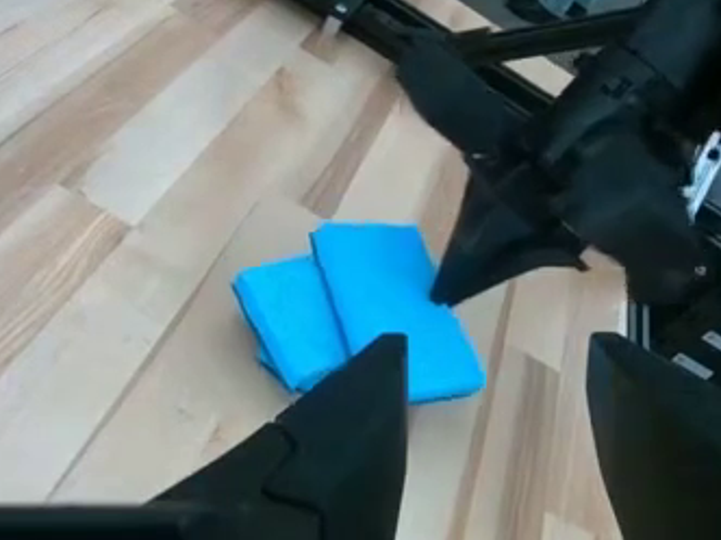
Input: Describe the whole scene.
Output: A light wooden surface made of strips in varying tones fills most of the view, with a bright blue, folded cloth-like item lying near the middle. A black robot arm reaches in from the upper right with its gripper tip beside the blue item, while the open dark jaws of another gripper appear along the bottom. Black rails and other equipment are visible along the top and right edges.
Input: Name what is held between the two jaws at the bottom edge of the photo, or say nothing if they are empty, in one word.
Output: Nothing
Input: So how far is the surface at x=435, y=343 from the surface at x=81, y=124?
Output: 9.2 inches
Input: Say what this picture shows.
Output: A bright blue, folded cloth-like item lies on a wooden surface between the open black jaws of a gripper in the foreground and another black robot gripper.
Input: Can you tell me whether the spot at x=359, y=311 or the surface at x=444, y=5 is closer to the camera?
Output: the spot at x=359, y=311
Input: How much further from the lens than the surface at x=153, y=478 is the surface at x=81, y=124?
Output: 4.1 inches
